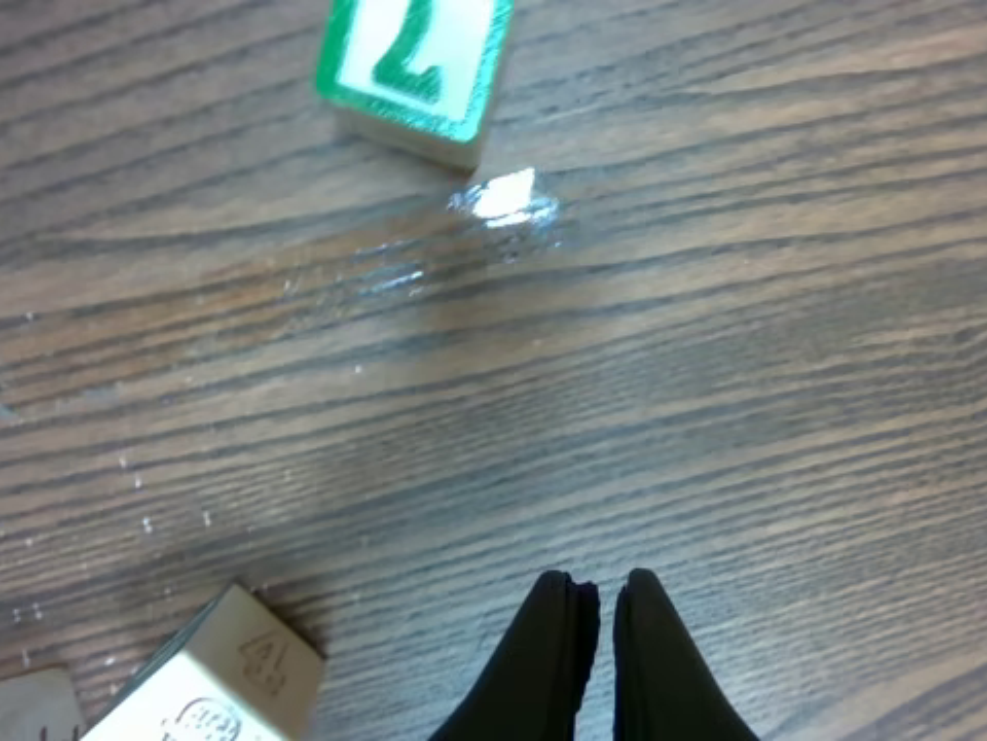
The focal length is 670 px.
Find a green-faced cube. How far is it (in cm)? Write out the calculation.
Location: (412, 50)
Edges: (324, 46), (494, 86)
Size in pixels = √((494 − 324)² + (86 − 46)²) = 175 px
Real size ≈ 2.9 cm
Distance from the camera = focal length × real size ÷ size in pixels = 670 × 2.9 ÷ 175 = 11.1 cm
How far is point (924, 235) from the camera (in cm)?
16.7
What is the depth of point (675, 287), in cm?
16.0
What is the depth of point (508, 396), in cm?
15.8
